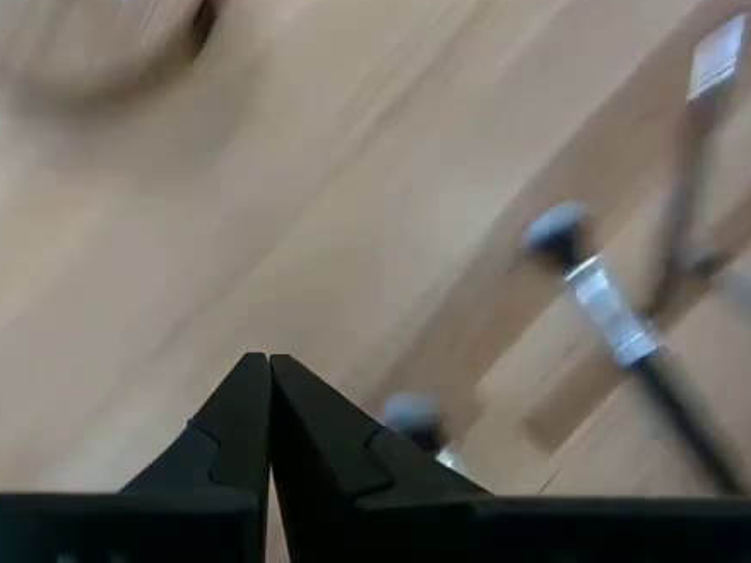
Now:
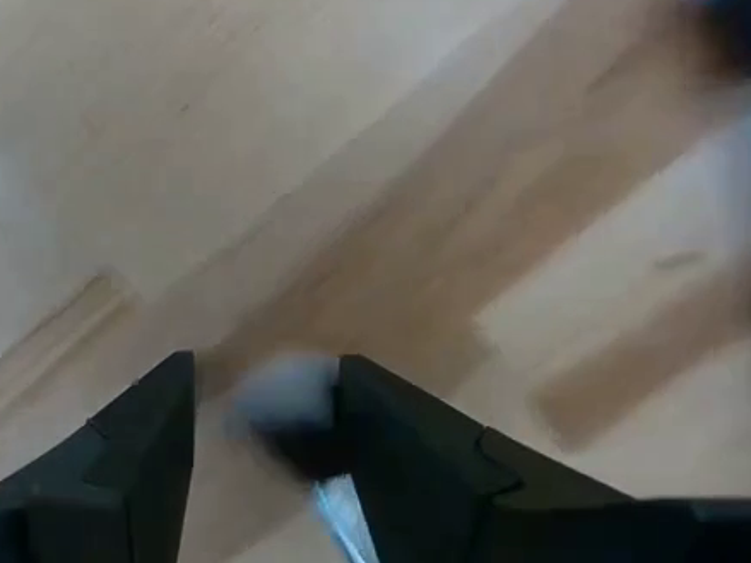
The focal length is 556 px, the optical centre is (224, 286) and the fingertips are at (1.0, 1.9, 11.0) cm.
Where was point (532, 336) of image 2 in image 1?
[510, 392]
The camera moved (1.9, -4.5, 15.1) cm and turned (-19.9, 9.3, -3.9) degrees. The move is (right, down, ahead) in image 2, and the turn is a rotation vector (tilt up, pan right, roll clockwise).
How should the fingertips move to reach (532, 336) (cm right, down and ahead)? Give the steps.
Match in image 1: (510, 392)
Lens distortion: small
Without the rotation = (510, 392) rotated by (19.9, -9.3, 3.9) degrees = (400, 211)
Disparity in x = 400 - 532 = -132 px
Pixels from centre = 400 - 224 = 176 px
Depth = (focal length * move right - pixels from centre * move ahead) / disparity = (556 * 1.9 - 176 * 15.1) / (-132) = (1056.4 - 2657.6) / (-132) = -1601.2 / (-132) = 12.1 cm
Right of the camera = (x - centre x) * depth / focal length = (532 - 224) * 12.1 / 556 = 6.7 cm
Down from the camera = (y - centre y) * depth / focal length = (336 - 286) * 12.1 / 556 = 1.1 cm
From the fingertips = (right, down, depth) - fingertips = (6.7, 1.1, 12.1) - (1.0, 1.9, 11.0) = (5.7, -0.8, 1.1) cm
Is that point where the fingertips would close? no
